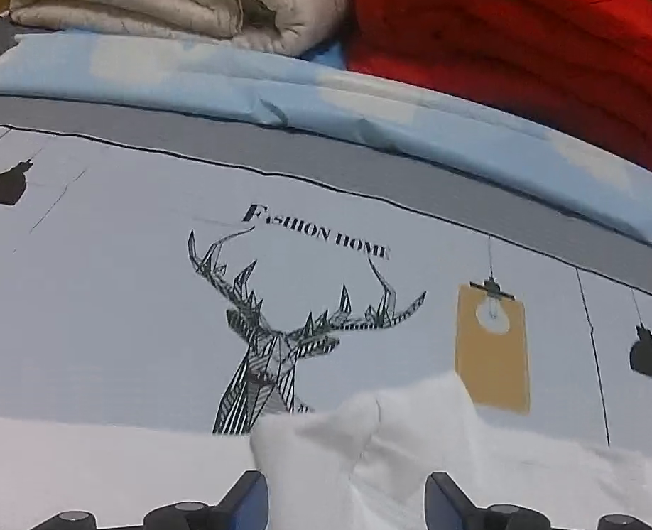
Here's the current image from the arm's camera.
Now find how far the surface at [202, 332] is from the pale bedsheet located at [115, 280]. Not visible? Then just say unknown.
roughly 8.3 centimeters

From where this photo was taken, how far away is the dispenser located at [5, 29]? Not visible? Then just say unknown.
unknown

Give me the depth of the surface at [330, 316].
Maybe 37.7 centimeters.

